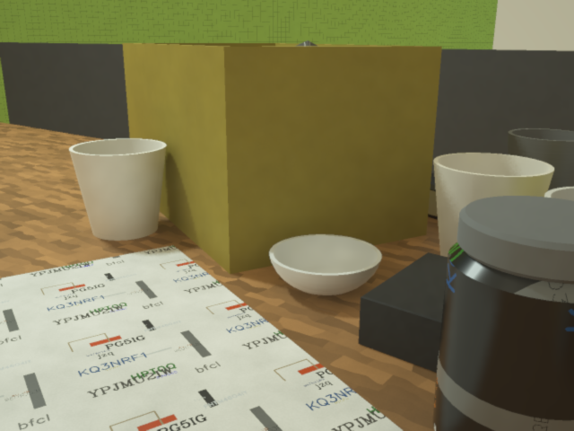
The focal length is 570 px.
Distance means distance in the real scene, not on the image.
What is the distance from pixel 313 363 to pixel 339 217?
0.591 feet

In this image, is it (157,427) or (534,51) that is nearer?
(157,427)

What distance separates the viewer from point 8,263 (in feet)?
1.510

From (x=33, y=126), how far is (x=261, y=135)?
136.2cm

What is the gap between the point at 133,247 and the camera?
19.58 inches

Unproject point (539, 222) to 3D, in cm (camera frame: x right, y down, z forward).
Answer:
(9.8, 0.3, 22.0)

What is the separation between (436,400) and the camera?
0.839 ft

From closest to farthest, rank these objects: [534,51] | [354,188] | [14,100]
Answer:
[354,188] < [534,51] < [14,100]

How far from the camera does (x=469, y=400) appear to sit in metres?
0.228

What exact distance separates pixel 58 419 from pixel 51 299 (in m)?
0.142

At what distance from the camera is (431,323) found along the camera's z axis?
306 millimetres

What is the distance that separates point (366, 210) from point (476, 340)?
0.275m

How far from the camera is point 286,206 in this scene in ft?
1.477

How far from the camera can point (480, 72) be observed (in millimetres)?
838

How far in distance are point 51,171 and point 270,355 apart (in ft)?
1.845

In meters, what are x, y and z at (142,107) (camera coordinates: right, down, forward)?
(-0.155, -0.116, 0.605)

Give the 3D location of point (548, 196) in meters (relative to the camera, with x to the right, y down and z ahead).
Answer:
(0.140, -0.010, 0.304)

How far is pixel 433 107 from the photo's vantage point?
1.627 ft

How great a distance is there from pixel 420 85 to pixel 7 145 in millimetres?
755

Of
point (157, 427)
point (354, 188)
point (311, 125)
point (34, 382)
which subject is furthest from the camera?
point (354, 188)

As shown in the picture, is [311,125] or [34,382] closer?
[34,382]

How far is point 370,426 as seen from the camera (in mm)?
268
